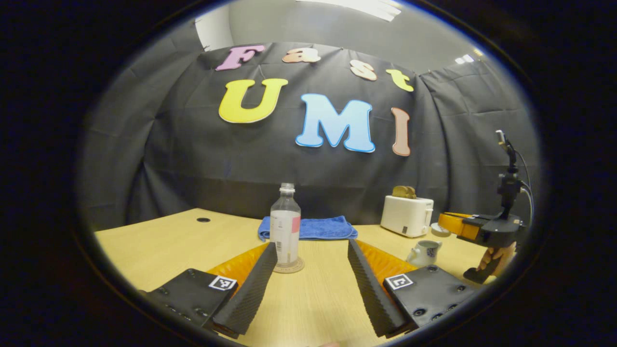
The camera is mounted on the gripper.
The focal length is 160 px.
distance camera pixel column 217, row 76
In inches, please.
25.2 inches
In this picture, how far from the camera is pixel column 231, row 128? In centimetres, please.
63.3 centimetres
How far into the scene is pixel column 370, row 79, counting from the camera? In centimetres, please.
73.4 centimetres
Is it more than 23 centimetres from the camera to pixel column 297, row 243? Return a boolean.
true
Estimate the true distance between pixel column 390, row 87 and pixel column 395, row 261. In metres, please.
1.093 metres
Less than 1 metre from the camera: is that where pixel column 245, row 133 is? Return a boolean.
true
